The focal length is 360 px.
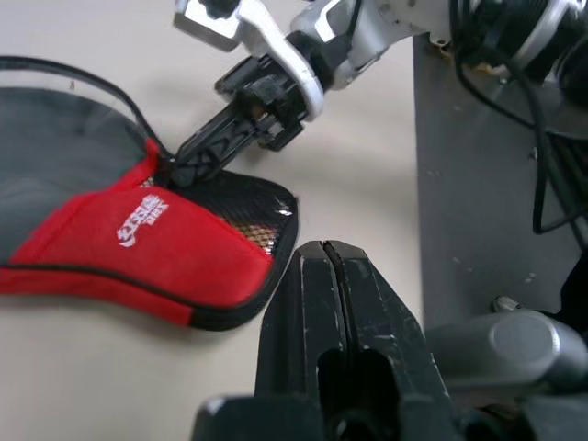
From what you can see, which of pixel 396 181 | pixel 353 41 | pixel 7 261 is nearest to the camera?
pixel 7 261

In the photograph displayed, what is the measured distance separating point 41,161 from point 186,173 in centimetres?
9.5

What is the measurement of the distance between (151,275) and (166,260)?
1.2 centimetres

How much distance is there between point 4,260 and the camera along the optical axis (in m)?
0.183

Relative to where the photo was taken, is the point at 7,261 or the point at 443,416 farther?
the point at 7,261

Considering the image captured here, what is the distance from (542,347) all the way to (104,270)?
385 millimetres

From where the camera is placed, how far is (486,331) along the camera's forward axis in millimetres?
396

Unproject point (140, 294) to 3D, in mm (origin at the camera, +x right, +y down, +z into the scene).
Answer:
(-80, 37, 188)

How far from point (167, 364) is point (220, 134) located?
0.142 meters

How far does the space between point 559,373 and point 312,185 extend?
0.937 feet

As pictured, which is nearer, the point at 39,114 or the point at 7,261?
the point at 7,261

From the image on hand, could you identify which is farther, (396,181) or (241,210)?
(396,181)

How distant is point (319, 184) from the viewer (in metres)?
0.301

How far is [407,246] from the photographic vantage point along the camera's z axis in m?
0.279

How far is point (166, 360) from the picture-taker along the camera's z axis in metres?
0.185

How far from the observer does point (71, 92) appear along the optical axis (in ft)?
0.934

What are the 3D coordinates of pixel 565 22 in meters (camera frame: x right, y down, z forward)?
(0.163, -0.121, 0.214)

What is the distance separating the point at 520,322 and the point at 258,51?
0.370m

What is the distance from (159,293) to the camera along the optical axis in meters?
0.188

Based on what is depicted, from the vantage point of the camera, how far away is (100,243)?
7.72 inches

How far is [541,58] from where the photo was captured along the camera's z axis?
230mm

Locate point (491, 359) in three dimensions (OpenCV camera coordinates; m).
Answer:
(0.205, 0.143, 0.373)

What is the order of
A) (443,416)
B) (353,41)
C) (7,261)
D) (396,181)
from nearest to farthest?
(443,416), (7,261), (353,41), (396,181)
